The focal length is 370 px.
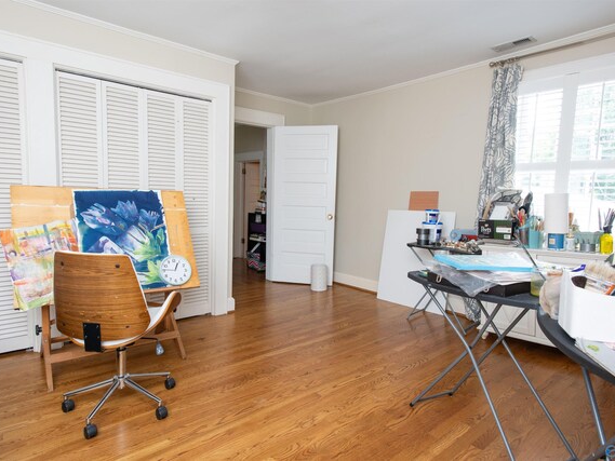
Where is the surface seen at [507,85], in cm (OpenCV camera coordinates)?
(191, -138, 360)

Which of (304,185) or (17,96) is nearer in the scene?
(17,96)

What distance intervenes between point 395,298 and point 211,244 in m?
2.27

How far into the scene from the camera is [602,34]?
307 centimetres

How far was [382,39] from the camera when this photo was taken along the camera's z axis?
3343mm

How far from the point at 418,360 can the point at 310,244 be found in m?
2.71

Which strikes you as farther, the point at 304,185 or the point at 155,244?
the point at 304,185

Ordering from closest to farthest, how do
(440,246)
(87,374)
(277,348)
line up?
(87,374)
(277,348)
(440,246)

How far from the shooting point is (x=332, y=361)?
2.88 meters

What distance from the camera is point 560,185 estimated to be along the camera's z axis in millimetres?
3375

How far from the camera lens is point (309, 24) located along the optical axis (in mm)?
3081

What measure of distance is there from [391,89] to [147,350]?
3998 millimetres

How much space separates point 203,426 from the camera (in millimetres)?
2027

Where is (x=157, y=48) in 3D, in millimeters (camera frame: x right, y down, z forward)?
(-1374, -1670, 3412)

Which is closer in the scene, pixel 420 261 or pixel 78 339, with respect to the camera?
pixel 78 339

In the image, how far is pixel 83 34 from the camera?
3.03m

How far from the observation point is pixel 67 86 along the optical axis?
3.01 metres

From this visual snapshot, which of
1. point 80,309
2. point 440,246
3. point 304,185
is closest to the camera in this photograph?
point 80,309

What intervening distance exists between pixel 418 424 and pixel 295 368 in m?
0.96

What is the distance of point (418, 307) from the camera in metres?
4.24

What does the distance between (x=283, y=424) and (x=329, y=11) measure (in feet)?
9.42

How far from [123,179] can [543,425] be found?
3.55m

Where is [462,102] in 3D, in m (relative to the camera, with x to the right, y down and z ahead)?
(1.66, -1.38, 4.04)
